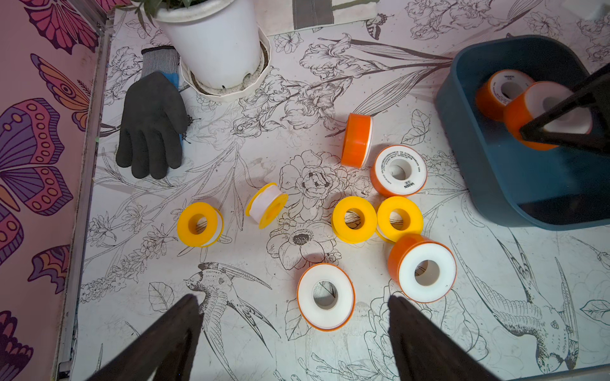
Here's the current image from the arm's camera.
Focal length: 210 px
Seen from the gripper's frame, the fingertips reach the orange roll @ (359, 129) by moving 8.5 centimeters to the right, 2.4 centimeters up and 22.3 centimeters forward.
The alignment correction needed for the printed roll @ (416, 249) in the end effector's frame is 14.2 centimeters to the right and 8.6 centimeters down.
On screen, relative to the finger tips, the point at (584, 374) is lower.
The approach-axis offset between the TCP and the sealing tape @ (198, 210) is 19.5 centimeters.
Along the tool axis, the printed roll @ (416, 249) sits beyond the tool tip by 13.0 centimeters.
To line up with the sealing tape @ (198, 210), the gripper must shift left.
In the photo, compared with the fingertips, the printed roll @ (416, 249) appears higher.
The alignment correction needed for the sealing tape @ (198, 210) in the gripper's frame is 13.8 centimeters to the left and 7.8 centimeters down.
